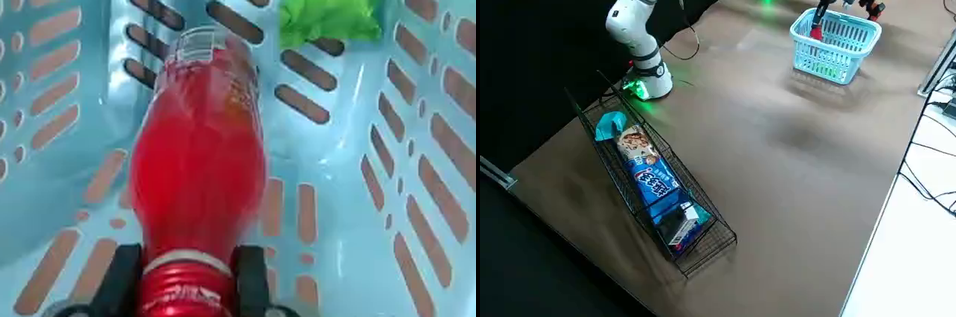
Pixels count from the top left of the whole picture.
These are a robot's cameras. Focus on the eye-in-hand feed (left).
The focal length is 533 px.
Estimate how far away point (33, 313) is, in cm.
21.3
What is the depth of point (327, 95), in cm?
31.8
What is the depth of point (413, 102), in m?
0.241
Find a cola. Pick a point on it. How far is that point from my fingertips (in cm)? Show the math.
Where the fingertips would meet: at (192, 270), depth ≈ 15.6 cm
Cola: at (194, 151), depth ≈ 16.4 cm
Ahead = object depth - fingertip depth = 16.4 - 15.6 = 0.8 cm
Right of the fingertips ≈ 0.0 cm
Down from the fingertips ≈ -3.4 cm
Distance = √(ahead² + right² + down²) = √(0.8² + 0.0² + (-3.4)²) = 3.5 cm
